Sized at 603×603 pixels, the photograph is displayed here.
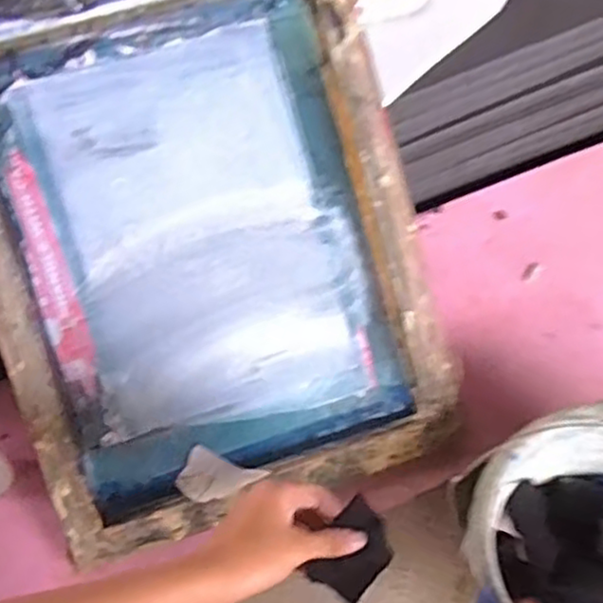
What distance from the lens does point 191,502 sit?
0.570 m

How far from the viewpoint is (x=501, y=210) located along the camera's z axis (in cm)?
80.5

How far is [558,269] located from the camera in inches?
30.66

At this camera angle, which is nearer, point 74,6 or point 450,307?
point 74,6

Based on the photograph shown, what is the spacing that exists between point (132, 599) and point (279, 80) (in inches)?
17.91

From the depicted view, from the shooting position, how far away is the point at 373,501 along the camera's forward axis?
62.8cm

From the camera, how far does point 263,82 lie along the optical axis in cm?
62.1

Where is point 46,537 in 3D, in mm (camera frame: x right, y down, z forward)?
(-237, 219, 609)

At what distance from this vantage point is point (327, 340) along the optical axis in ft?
2.086

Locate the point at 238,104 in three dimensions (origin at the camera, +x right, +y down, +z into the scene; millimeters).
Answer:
(-57, -168, 616)

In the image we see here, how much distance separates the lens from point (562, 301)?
2.495 ft

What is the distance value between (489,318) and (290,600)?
0.343 m

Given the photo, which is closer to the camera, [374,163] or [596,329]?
[374,163]

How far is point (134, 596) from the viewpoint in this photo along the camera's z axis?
32.6 centimetres

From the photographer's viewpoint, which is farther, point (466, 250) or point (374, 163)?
point (466, 250)

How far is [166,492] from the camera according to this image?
60.0 centimetres

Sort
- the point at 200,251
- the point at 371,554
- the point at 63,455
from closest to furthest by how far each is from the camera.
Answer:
the point at 371,554 < the point at 63,455 < the point at 200,251

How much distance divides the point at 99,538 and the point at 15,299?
0.210 m

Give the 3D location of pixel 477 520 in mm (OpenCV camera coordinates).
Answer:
(131, 166, 529)

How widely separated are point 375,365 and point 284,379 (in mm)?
84

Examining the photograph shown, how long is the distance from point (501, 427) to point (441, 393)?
7.7 centimetres

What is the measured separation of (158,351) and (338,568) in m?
0.248

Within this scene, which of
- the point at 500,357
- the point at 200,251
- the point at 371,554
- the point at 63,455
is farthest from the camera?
the point at 500,357
